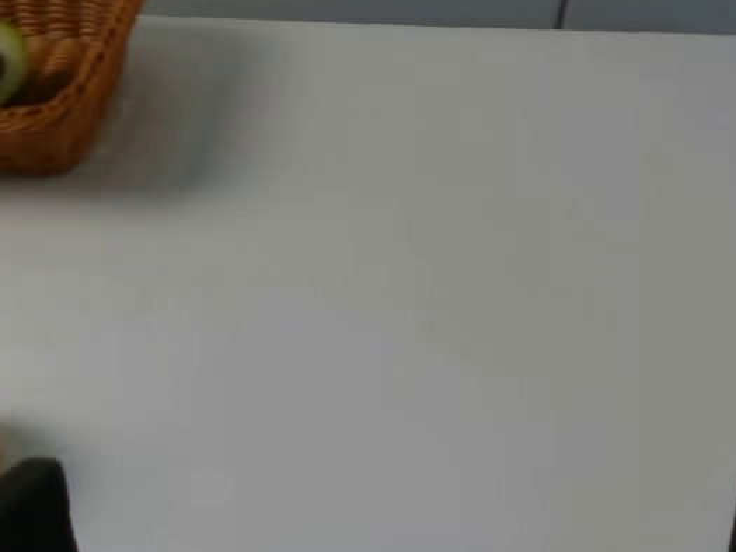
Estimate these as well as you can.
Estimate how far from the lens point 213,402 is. The camera sees point 213,402 at a depth of 43.8 cm.
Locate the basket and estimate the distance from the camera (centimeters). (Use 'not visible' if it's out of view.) 63,13, 61.9 cm
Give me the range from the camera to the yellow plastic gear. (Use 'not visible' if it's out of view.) not visible
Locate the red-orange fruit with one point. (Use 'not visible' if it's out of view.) not visible
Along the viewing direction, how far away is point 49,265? The image puts point 49,265 at a depth of 49.4 cm.
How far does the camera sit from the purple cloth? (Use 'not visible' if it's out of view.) not visible
